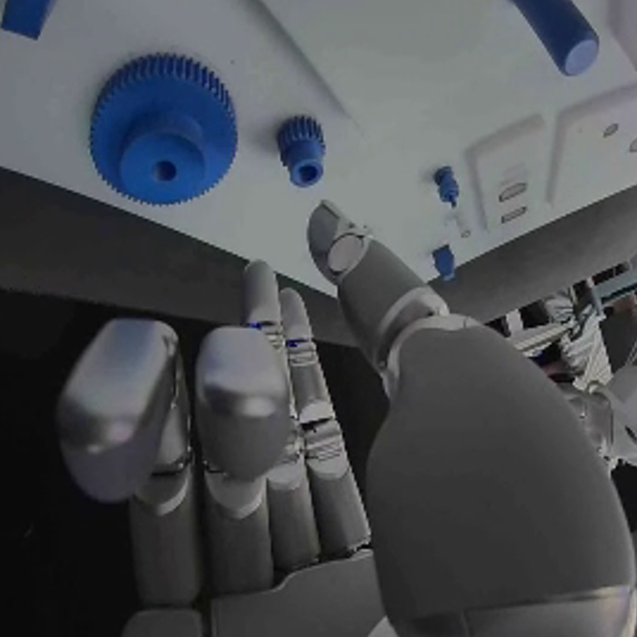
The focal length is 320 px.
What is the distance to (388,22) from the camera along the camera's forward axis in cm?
10.4

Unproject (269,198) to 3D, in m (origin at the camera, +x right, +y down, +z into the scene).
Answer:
(-0.029, -0.057, 0.187)

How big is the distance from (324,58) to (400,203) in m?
0.122

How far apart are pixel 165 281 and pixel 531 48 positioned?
0.264m

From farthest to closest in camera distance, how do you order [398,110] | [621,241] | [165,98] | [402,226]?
[621,241]
[402,226]
[398,110]
[165,98]

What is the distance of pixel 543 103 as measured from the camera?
0.147 metres

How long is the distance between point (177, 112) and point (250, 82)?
0.105ft

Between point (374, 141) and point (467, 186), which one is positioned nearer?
point (374, 141)

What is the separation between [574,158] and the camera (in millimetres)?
180

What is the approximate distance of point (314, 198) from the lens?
195 millimetres

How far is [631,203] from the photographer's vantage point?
274mm

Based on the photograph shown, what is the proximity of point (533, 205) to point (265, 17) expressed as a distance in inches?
9.84

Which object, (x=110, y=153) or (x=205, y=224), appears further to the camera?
(x=205, y=224)

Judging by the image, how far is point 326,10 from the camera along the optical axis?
0.097 metres

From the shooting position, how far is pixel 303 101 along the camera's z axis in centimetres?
13.5

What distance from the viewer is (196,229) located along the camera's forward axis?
0.633 ft

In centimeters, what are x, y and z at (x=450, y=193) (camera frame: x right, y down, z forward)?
(8.2, -6.6, 19.0)

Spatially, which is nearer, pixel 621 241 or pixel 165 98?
pixel 165 98

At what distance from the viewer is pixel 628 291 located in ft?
3.145

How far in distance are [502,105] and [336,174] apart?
0.329 feet

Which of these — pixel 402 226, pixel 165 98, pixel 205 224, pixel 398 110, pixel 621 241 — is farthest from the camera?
pixel 621 241

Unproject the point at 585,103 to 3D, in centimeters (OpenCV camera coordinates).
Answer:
(16.0, -11.7, 14.2)
